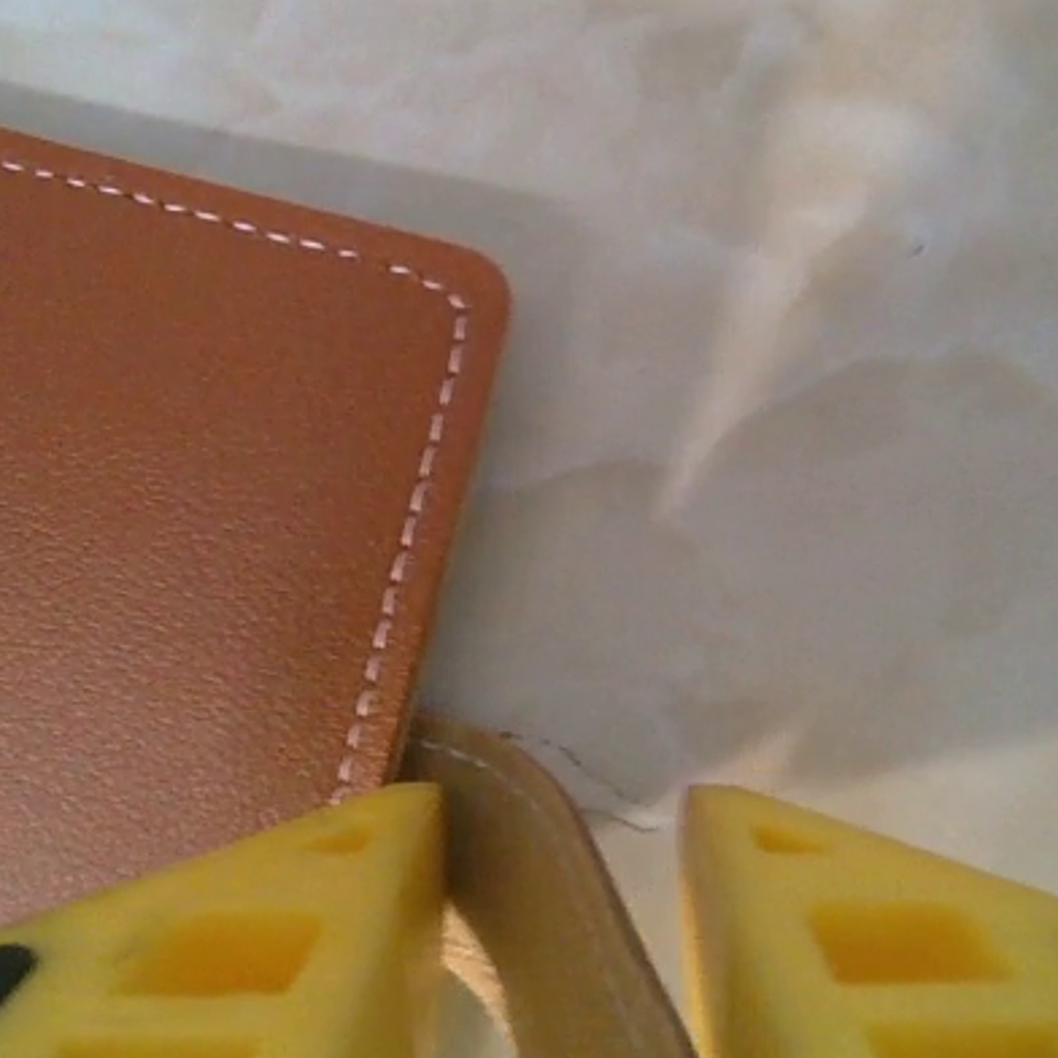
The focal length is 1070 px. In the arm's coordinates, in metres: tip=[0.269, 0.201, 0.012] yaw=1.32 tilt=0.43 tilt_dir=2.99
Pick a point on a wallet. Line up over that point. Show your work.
Wallet: pixel (122, 446)
Where the gripper would land: (566, 839)
Error right in the picture: about -0.038 m
Error up in the picture: about 0.035 m
Picture right, in the arm's axes = (cos(yaw), sin(yaw)) = (cos(1.32), sin(1.32)) = (0.248, 0.969)
Picture up, in the arm's axes = (-sin(yaw), cos(yaw)) = (-0.969, 0.248)
Move = error right * picture right + error up * picture up = -0.038 * (0.248, 0.969) + 0.035 * (-0.969, 0.248) = (-0.043, -0.028) m
Target = tip + move = (0.269, 0.201) + (-0.043, -0.028) = (0.226, 0.173) m
Length of the move = sqrt((-0.043)^2 + (-0.028)^2) = 0.051 m
Lined up already (within 0.02 m)? 0.051 >= 0.02, so no
